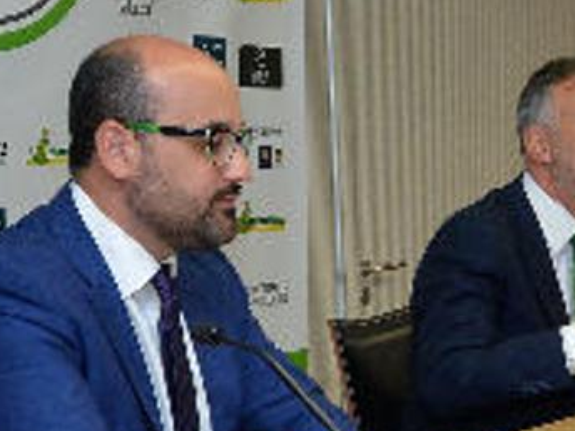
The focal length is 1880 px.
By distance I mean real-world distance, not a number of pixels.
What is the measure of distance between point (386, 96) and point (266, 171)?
752mm

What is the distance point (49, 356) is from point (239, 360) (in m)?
0.47

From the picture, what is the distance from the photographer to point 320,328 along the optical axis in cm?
498

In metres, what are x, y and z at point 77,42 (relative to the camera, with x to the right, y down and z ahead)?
(-0.44, -0.37, 3.99)

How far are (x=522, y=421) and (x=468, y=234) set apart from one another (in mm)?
326

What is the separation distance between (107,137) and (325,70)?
2723 mm

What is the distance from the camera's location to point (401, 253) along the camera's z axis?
17.4 ft

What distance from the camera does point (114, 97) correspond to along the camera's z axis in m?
2.26

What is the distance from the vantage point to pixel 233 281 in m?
2.48

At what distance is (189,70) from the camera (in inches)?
89.6

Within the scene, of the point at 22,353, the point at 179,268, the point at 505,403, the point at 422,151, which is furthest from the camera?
the point at 422,151

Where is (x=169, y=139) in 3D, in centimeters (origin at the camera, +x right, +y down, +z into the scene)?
(-14, -9, 224)

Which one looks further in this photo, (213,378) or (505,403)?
(505,403)

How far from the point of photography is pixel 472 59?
5621 mm

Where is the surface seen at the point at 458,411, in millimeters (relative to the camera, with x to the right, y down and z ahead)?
(278, 318, 3036)

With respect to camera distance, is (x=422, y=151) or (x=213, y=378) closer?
(x=213, y=378)

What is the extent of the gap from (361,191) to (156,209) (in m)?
2.94

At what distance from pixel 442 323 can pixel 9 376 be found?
4.03 ft

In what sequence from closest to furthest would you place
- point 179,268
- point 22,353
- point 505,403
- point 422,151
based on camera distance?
point 22,353 < point 179,268 < point 505,403 < point 422,151

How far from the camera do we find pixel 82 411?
6.40 feet

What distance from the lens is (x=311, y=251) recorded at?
4.92m

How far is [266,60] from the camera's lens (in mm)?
4558

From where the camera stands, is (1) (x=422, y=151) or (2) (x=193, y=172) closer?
(2) (x=193, y=172)
